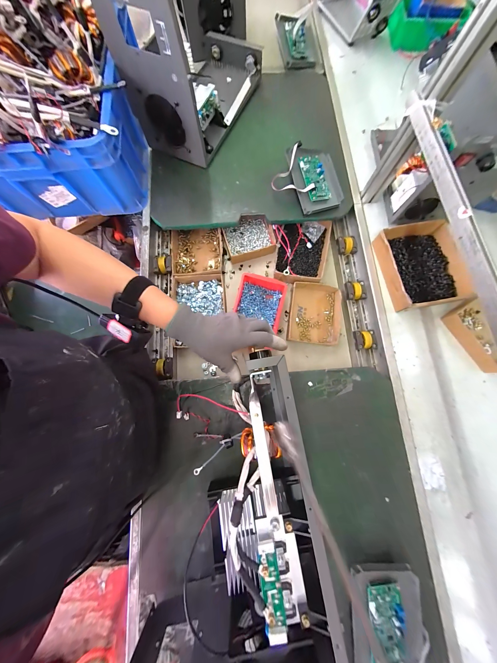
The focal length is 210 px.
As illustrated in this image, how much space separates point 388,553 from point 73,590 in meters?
0.668

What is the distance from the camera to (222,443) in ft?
1.459

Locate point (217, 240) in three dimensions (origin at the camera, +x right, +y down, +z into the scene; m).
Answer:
(-0.101, -0.295, 0.679)

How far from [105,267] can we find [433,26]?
4.273ft

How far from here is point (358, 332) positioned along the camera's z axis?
58.3 cm

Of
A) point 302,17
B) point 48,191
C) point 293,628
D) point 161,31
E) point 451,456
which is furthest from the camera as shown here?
point 302,17

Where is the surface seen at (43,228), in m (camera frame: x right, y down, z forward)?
(-0.241, -0.121, 0.246)

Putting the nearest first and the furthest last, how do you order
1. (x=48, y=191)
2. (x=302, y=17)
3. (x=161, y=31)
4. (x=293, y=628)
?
1. (x=293, y=628)
2. (x=161, y=31)
3. (x=48, y=191)
4. (x=302, y=17)

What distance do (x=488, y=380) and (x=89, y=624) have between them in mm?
1059

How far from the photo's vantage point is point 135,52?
46.1 cm

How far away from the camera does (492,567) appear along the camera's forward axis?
0.437 meters

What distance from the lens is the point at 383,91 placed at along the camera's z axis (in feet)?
2.842

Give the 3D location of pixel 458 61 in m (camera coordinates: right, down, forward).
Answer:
(0.354, -0.455, 0.353)

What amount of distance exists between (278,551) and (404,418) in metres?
0.407

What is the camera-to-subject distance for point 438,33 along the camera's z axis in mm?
696

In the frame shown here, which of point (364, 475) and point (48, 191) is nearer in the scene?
point (364, 475)

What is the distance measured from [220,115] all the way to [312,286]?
0.624m

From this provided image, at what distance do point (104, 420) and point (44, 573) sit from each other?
0.105m

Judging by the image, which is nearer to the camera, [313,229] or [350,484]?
[350,484]

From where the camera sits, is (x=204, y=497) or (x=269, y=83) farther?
(x=269, y=83)

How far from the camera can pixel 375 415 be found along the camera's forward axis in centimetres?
52.4

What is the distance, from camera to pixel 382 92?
34.22 inches

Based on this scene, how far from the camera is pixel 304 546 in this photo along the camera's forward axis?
0.413 metres
